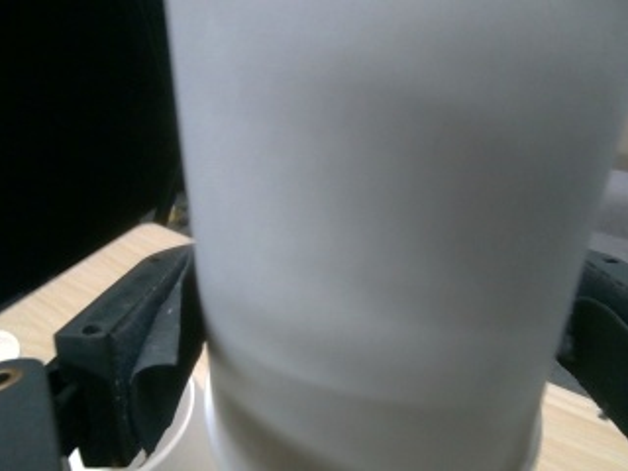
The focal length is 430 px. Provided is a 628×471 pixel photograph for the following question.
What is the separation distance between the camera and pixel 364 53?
48 millimetres

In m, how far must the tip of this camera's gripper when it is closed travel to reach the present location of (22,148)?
0.867

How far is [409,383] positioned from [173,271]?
0.158ft

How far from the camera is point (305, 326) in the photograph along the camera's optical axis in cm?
6.6

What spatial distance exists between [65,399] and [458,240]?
60 millimetres

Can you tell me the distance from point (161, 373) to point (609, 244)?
1718 mm

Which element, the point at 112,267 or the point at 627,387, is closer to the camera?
the point at 627,387

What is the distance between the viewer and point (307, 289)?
2.49 inches

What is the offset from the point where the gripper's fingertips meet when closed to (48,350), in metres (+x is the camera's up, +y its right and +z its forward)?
(-0.129, -0.333, 0.413)

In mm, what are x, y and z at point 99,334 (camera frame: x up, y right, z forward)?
(-15, -32, 64)

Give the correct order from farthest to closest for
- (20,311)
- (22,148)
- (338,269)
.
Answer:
(22,148), (20,311), (338,269)

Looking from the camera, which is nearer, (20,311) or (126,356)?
(126,356)

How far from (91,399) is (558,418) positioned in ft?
1.513

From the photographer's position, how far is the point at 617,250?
140.1 cm

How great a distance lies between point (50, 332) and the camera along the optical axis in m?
0.548

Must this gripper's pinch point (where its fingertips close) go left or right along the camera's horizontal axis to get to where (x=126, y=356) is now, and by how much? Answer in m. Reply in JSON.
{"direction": "left", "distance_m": 0.044}

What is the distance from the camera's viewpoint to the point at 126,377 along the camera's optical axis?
0.219 feet

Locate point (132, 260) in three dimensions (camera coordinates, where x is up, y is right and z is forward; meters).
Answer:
(-0.037, -0.270, 0.651)

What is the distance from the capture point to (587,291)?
3.14 inches

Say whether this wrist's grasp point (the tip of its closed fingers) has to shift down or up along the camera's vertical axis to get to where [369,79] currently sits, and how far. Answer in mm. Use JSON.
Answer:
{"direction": "up", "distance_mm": 26}

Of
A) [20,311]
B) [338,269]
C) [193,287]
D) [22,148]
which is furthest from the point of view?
[22,148]

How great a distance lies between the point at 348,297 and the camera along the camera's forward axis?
0.203 feet

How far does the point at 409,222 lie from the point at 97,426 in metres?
0.058

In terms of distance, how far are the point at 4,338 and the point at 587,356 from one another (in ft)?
1.560

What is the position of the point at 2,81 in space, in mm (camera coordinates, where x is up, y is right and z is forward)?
(259, -520, 738)

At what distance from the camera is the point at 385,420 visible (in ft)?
0.234

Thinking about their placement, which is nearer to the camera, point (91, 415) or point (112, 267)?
point (91, 415)
